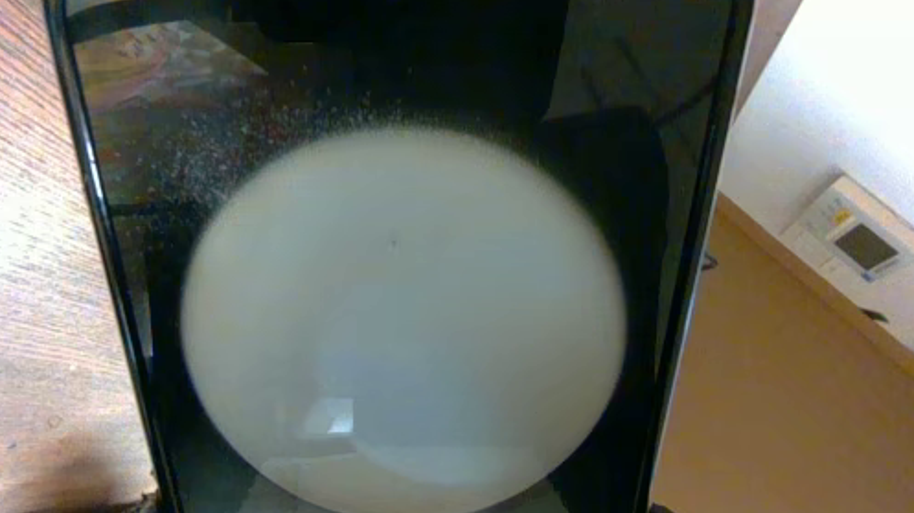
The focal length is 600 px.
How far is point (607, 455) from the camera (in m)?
0.089
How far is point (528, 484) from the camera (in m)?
0.091
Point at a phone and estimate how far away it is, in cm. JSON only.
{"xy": [262, 92], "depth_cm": 6.8}
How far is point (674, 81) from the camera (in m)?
0.068
